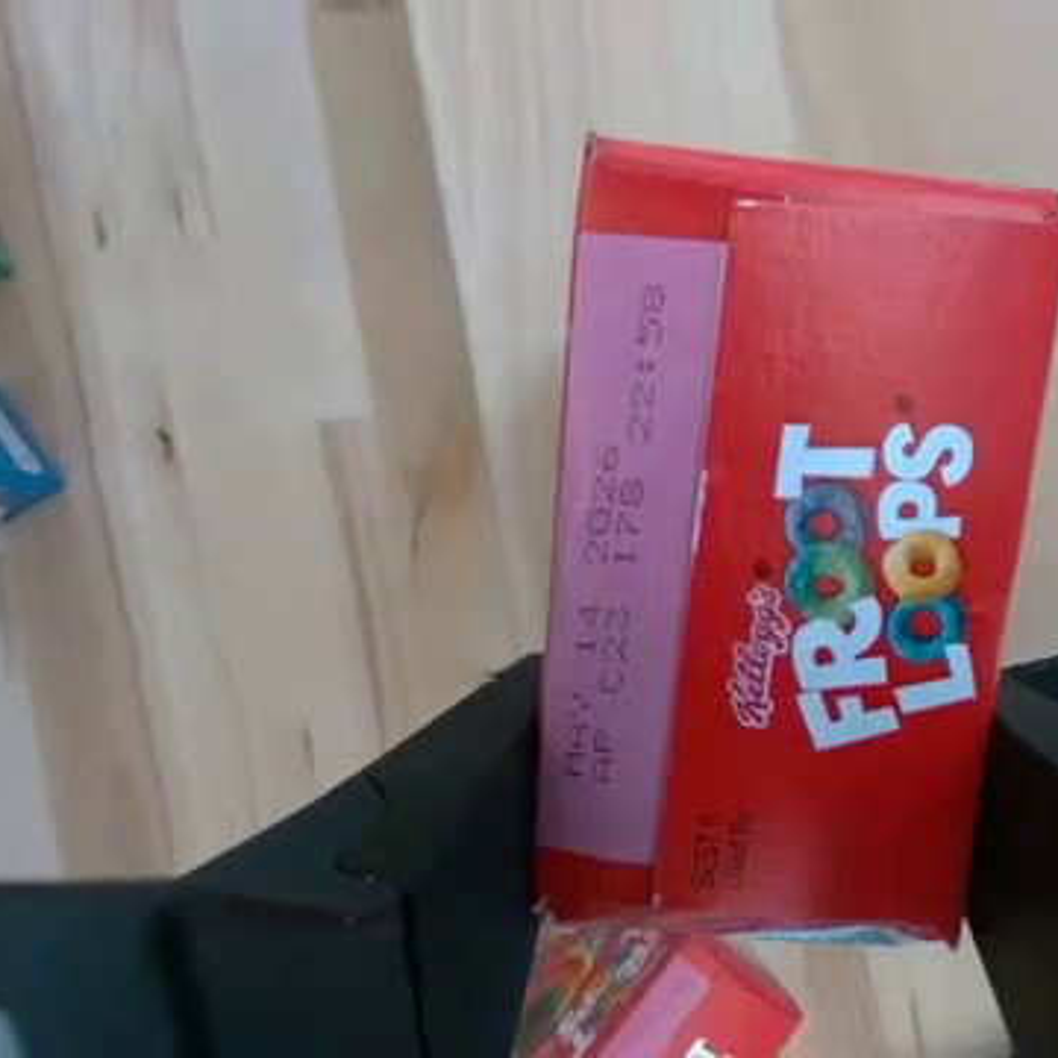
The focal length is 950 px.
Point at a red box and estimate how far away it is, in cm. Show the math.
Pixel: (815, 304)
Edge pixels: (744, 930), (831, 167)
Apparent size = √((831 - 744)² + (930 - 167)²) = 768 px
Physical size ≈ 6.9 cm
Distance = focal length · physical size / apparent size = 950 · 6.9 / 768 = 8.5 cm
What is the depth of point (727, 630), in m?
0.085
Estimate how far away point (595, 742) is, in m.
0.085
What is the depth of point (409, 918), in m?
0.062
